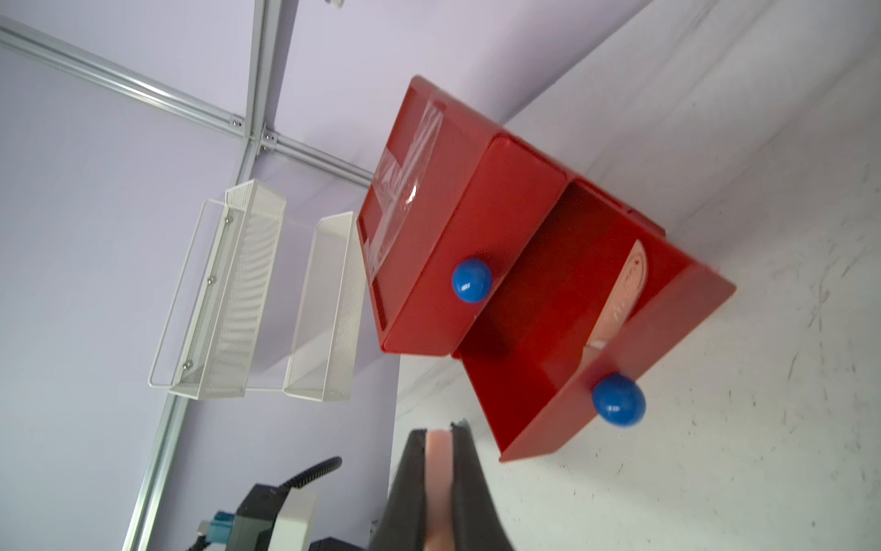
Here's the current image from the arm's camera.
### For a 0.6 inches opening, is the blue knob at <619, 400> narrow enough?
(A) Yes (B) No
B

